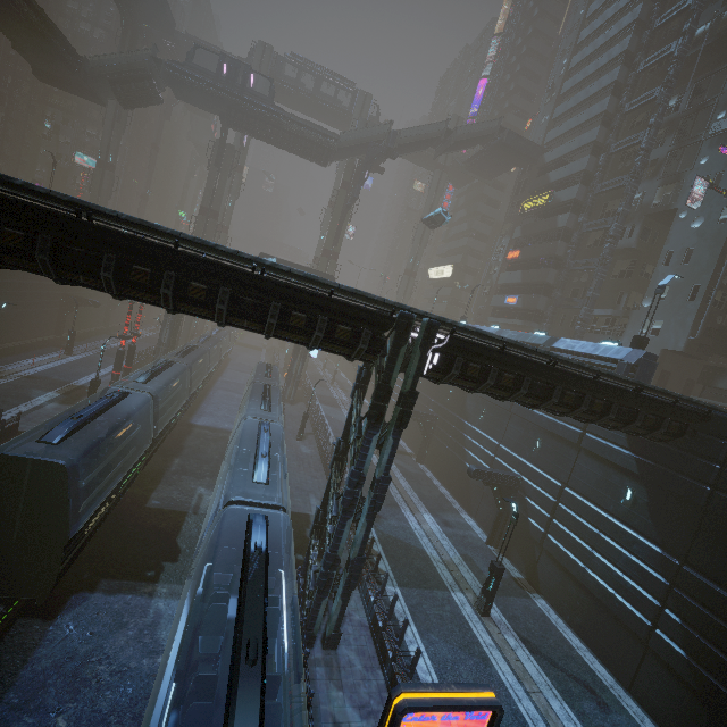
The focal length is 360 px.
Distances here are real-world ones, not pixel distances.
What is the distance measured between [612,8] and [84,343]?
69.7 meters

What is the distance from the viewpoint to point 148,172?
65.7 m

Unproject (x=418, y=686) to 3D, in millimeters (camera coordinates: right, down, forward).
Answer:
(1077, 6317, 7105)

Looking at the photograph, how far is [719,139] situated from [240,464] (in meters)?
42.6

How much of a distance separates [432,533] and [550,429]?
9.60 metres

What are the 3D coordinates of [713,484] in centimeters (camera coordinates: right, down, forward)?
(1344, 464, 1394)

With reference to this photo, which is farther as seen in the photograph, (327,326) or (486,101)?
(486,101)

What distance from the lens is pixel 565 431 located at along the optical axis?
20688mm

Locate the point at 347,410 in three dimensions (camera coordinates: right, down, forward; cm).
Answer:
(-211, 603, 4647)

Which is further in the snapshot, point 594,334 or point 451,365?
point 594,334

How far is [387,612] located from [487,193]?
65184 mm

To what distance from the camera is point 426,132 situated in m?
43.7

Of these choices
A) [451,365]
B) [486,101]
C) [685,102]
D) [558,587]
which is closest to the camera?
[451,365]

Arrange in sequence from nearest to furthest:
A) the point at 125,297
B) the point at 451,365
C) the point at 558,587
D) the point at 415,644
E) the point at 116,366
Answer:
the point at 125,297 < the point at 451,365 < the point at 415,644 < the point at 558,587 < the point at 116,366

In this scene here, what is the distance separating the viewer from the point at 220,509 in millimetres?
12844

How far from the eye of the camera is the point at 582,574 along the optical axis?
58.1 ft

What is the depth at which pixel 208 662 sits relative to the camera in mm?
7930

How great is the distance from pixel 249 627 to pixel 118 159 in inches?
3315

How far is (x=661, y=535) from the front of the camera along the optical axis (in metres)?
15.2

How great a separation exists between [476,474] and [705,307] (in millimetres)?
22750

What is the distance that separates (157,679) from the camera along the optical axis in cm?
1134

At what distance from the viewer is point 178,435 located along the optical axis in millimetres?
28156
